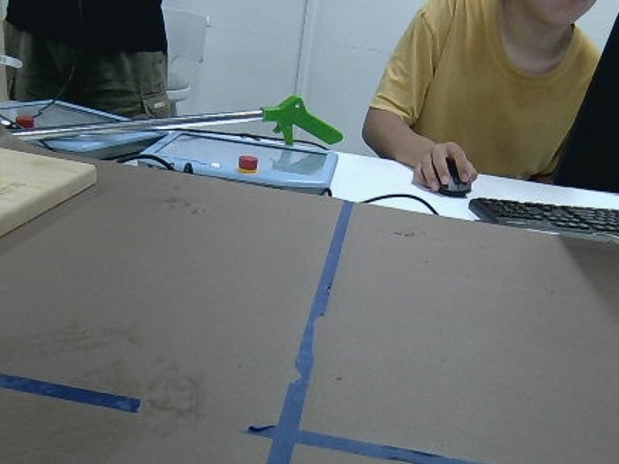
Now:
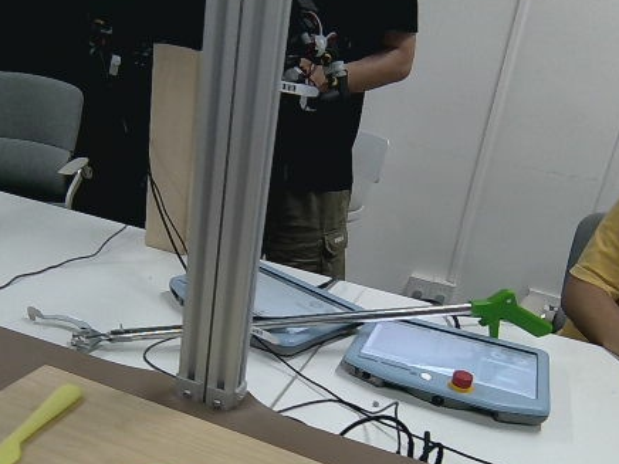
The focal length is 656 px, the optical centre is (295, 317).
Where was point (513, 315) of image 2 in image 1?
[303, 121]
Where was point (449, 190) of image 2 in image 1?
[278, 75]
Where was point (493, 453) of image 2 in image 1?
hidden
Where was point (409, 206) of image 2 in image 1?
[242, 94]
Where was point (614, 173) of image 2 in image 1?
hidden
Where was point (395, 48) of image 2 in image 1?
out of view
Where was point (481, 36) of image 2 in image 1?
out of view
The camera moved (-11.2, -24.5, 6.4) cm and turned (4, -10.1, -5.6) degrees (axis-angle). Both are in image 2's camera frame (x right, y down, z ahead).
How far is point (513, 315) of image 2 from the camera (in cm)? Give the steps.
Same point in image 1: (303, 121)
Lens distortion: small
Without the rotation = (303, 121) rotated by (-4, 10.1, 5.6) degrees = (436, 174)
Parallax in y = 174 - 315 = -141 px
Pixels from centre = 174 - 317 = -143 px
Depth = (focal length * move down - pixels from centre * move ahead) / parallax = (656 * (-24.5) - (-143) * 6.4) / (-141) = (-16072 - (-915.2)) / (-141) = -15156.8 / (-141) = 107.5 cm
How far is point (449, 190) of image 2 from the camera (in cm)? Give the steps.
Same point in image 1: (278, 75)
Lens distortion: small
Without the rotation = (278, 75) rotated by (-4, 10.1, 5.6) degrees = (415, 128)
Parallax in y = 128 - 190 = -62 px
Pixels from centre = 128 - 317 = -189 px
Depth = (focal length * move down - pixels from centre * move ahead) / parallax = (656 * (-24.5) - (-189) * 6.4) / (-62) = (-16072 - (-1209.6)) / (-62) = -14862.4 / (-62) = 239.7 cm
